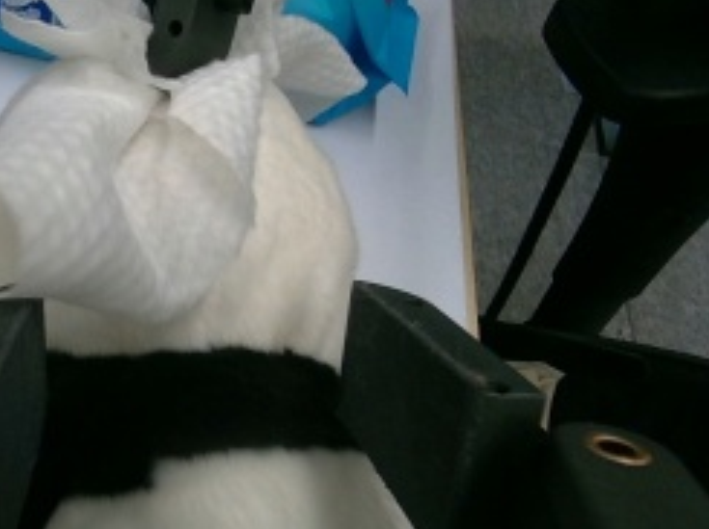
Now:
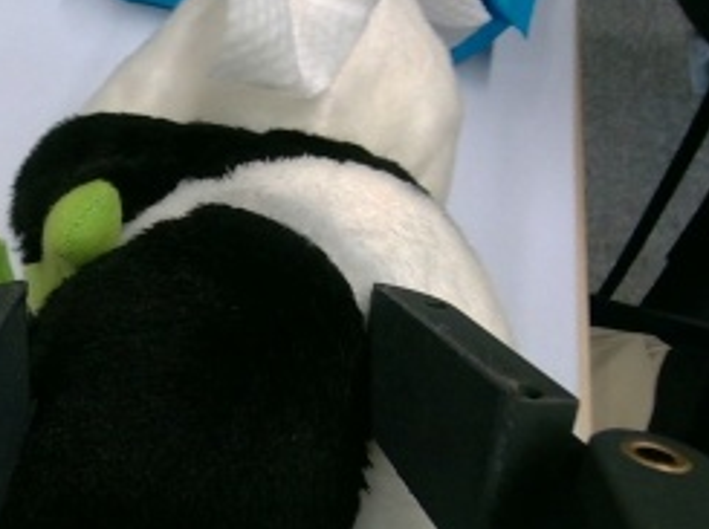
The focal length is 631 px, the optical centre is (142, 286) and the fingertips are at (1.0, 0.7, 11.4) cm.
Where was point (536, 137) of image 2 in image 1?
[423, 169]
